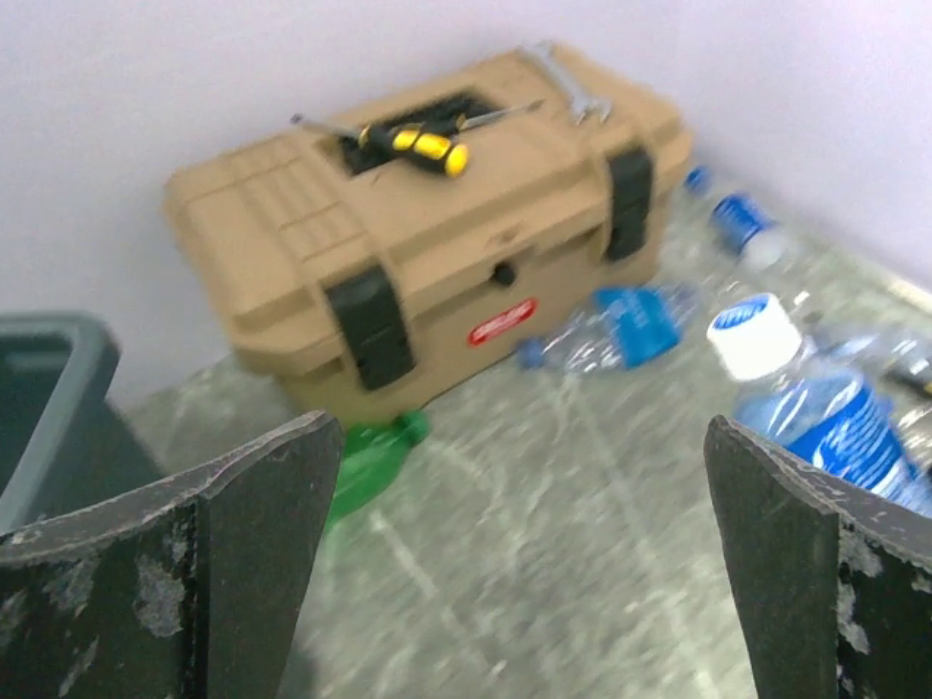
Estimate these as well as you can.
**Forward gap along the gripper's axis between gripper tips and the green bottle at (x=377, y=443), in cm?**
20.8

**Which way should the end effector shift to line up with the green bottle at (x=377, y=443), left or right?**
left

